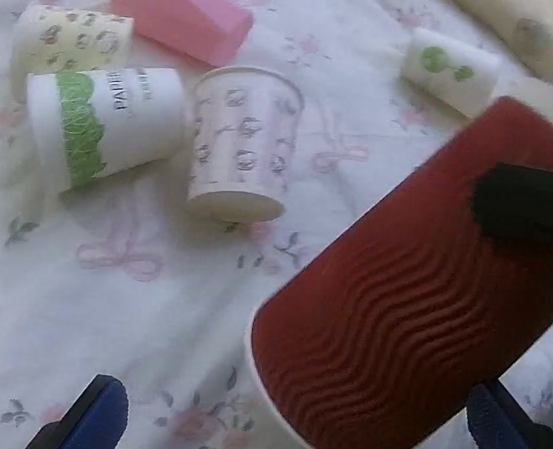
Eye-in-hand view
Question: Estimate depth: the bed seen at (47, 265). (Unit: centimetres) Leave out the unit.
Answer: 19.3

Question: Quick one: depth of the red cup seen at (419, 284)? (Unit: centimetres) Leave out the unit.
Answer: 10.1

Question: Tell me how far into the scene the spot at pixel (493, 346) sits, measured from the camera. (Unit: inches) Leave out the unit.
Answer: 3.7

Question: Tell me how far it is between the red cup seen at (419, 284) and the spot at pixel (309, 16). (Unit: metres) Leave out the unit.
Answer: 0.326

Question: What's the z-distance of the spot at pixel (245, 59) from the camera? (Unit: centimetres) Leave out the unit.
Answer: 29.7

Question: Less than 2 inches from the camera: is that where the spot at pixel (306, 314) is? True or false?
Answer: False.

